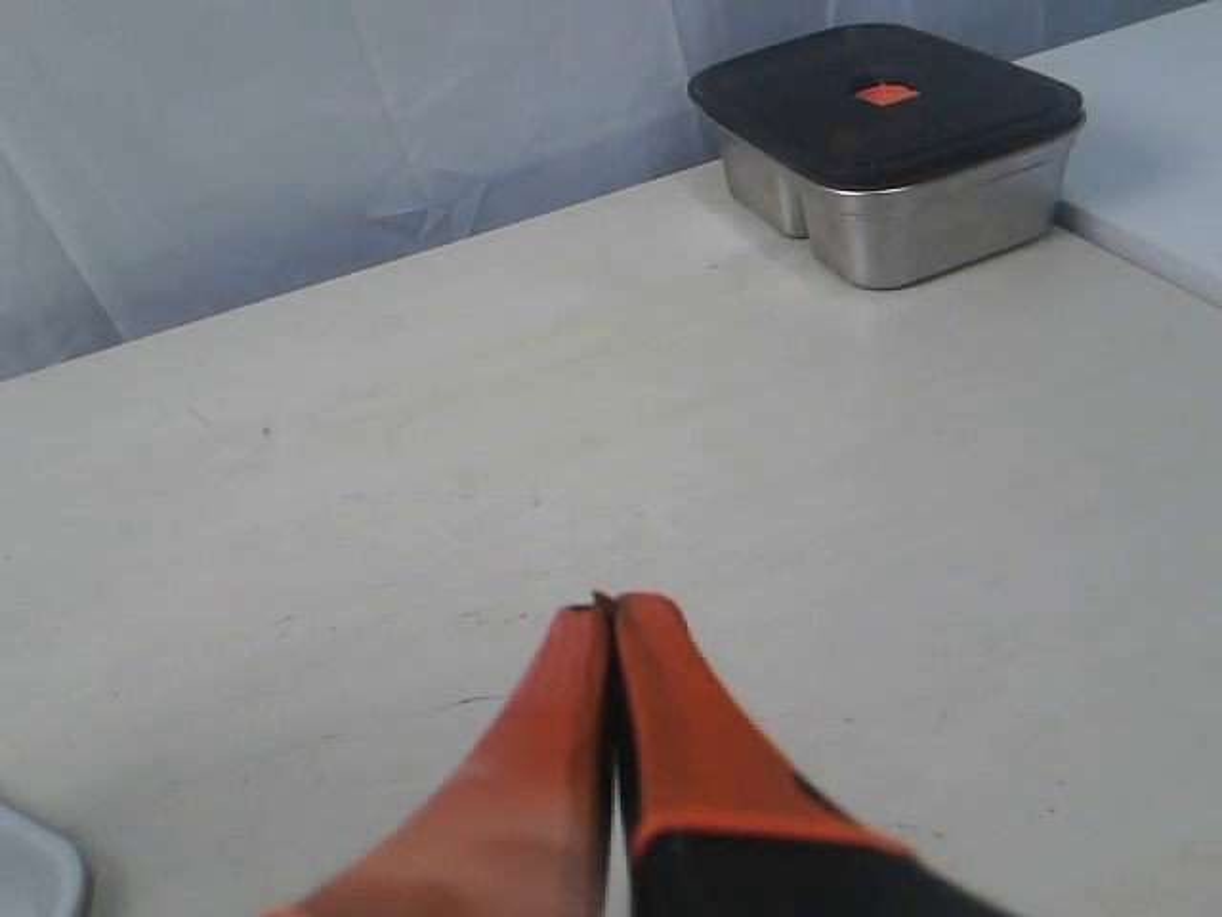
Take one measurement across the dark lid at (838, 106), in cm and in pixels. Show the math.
True size ~ 22.1 cm
Endpoints: (701, 106), (1081, 106)
Size in the image = 1081 - 701 = 380 px
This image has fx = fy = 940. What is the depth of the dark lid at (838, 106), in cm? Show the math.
Depth = focal length * true size / size in the image = 940 * 22.1 / 380 = 54.7 cm
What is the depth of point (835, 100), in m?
0.55
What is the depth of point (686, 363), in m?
0.48
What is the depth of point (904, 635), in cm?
32.4
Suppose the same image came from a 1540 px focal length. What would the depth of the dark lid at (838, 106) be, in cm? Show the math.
Depth = focal length * true size / size in the image = 1540 * 22.1 / 380 = 89.6 cm
